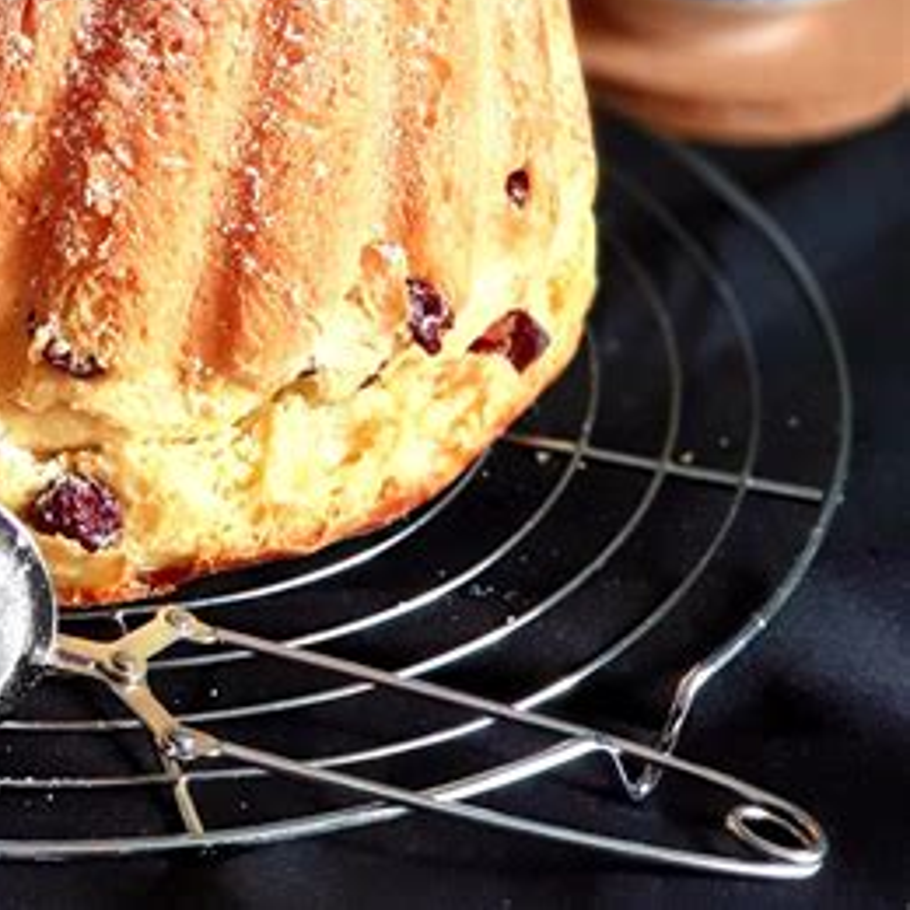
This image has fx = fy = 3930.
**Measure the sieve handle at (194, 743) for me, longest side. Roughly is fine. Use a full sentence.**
Lengthwise, the sieve handle at (194, 743) comes in at around 13 centimeters.

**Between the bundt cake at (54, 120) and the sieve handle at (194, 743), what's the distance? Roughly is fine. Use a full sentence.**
The real-world distance between the bundt cake at (54, 120) and the sieve handle at (194, 743) is approximately 11 centimeters.

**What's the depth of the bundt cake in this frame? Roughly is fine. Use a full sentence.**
The depth of the bundt cake is 67 centimeters.

